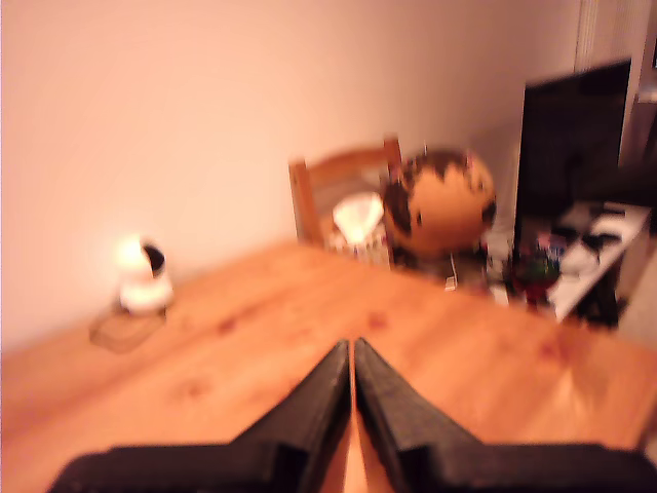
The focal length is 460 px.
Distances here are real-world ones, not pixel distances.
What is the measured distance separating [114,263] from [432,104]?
917 millimetres

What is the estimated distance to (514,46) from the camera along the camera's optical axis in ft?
4.844

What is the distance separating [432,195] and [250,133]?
1.275ft

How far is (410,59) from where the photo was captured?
3.817 ft

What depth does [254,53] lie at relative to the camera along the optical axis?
0.871 metres

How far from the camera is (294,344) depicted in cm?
67.0

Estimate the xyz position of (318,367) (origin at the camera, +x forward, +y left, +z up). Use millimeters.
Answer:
(112, 5, -27)

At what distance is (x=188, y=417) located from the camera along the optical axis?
54.6 centimetres

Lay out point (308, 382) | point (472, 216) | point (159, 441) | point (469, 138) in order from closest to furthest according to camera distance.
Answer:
point (308, 382)
point (159, 441)
point (472, 216)
point (469, 138)

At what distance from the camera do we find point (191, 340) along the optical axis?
0.696 meters

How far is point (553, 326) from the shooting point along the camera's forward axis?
66.4 cm

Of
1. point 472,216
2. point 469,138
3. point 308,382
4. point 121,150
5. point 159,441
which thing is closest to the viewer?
point 308,382

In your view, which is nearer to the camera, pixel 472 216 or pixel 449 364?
pixel 449 364

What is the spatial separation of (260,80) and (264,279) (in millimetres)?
384

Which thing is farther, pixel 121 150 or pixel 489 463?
pixel 121 150

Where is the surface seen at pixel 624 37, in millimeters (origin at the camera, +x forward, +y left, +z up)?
(1492, -912, 702)

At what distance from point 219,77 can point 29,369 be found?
22.00 inches

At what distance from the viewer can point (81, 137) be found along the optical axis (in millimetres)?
715

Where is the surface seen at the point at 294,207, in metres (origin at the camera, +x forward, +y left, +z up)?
(1.058, 0.105, 0.110)

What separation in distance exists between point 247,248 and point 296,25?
45.7 centimetres

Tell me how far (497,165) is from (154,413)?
4.713ft

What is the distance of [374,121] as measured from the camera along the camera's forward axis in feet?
3.774

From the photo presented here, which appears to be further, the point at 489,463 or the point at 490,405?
the point at 490,405
